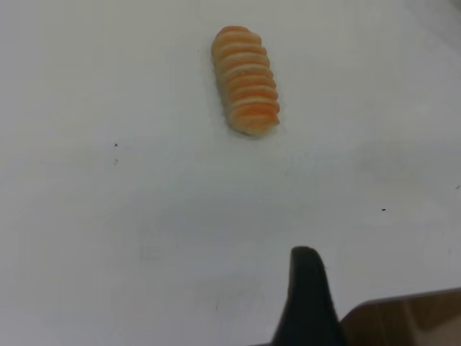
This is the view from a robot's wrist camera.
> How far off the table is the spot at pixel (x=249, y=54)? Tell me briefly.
Relative to the table, the height of the spot at pixel (x=249, y=54) is 40 mm.
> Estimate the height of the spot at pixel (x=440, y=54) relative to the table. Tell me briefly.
Relative to the table, the height of the spot at pixel (x=440, y=54) is 0 mm.
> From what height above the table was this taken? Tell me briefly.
The camera is 425 mm above the table.
